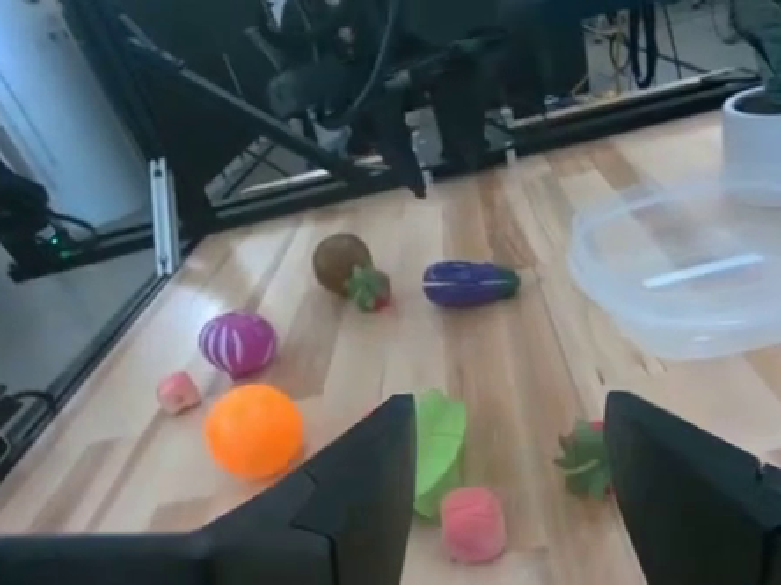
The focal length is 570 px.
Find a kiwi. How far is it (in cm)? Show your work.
Pixel: (340, 252)
Edges: (322, 283), (358, 239)
Size in the image = sqrt((358 - 322)^2 + (283 - 239)^2) = 57 px
Real size ≈ 4.9 cm
Depth = focal length * real size / size in the image = 570 * 4.9 / 57 = 49.0 cm
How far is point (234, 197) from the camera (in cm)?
76.8
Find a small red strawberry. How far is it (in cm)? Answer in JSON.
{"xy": [368, 285], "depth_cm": 46.0}
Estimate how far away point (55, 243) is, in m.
0.779
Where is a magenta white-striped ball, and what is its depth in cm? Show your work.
Pixel: (238, 332)
Edges: (212, 360), (269, 322)
Size in the image = sqrt((269 - 212)^2 + (360 - 322)^2) = 69 px
Real size ≈ 4.8 cm
Depth = focal length * real size / size in the image = 570 * 4.8 / 69 = 39.7 cm
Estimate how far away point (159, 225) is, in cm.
67.8
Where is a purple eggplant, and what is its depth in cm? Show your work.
Pixel: (465, 285)
Edges: (424, 284), (519, 284)
Size in the image = 519 - 424 = 95 px
Real size ≈ 7.2 cm
Depth = focal length * real size / size in the image = 570 * 7.2 / 95 = 43.2 cm
